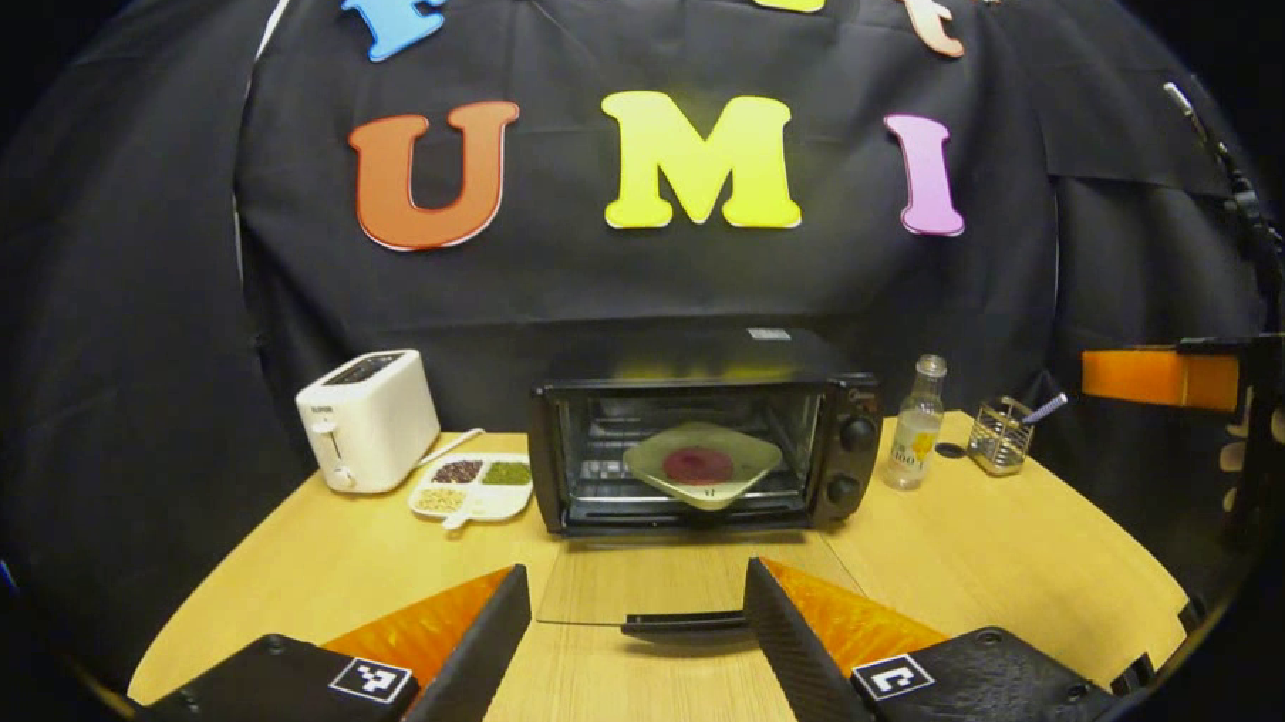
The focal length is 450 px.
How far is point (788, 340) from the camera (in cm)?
49.8
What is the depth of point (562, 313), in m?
0.69
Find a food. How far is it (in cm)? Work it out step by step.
Position in the image: (698, 465)
Endpoints: (663, 465), (732, 465)
Apparent span = 732 − 663 = 69 px
Real span ≈ 7.0 cm
Distance = focal length × real span / apparent span = 450 × 7.0 / 69 = 45.7 cm
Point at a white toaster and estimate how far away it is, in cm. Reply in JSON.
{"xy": [364, 404], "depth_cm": 45.3}
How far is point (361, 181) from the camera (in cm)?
58.2
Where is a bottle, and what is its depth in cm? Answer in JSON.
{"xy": [920, 415], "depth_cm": 44.4}
